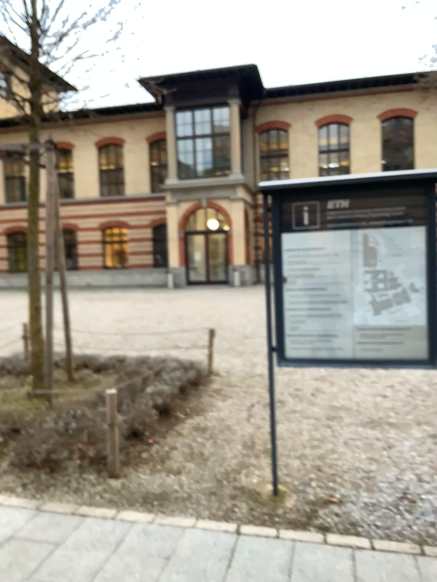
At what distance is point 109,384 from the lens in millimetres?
4695

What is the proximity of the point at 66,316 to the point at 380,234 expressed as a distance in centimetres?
285

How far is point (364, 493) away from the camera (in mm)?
3150

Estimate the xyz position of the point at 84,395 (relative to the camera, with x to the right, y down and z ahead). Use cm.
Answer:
(-122, 101, 449)

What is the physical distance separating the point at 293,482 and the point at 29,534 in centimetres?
167

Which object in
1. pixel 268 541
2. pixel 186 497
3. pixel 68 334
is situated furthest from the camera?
pixel 68 334

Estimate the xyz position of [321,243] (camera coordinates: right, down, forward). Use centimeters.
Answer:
(64, -26, 305)

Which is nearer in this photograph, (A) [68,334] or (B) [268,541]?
(B) [268,541]

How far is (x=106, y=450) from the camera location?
3.66 metres

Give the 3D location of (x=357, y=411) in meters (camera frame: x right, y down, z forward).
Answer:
(1.34, 1.22, 4.72)

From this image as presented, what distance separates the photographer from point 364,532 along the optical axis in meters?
2.71

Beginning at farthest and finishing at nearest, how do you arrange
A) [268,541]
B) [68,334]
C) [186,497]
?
[68,334]
[186,497]
[268,541]

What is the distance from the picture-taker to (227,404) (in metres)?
4.88

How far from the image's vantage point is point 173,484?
3299mm

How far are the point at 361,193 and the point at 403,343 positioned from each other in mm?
937

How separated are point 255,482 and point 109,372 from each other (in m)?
2.18

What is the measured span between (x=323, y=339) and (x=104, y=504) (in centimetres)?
168

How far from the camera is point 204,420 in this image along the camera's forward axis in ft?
14.7

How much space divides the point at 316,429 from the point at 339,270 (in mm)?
1814

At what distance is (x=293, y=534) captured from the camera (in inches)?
106

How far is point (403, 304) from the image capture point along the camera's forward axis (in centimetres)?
296
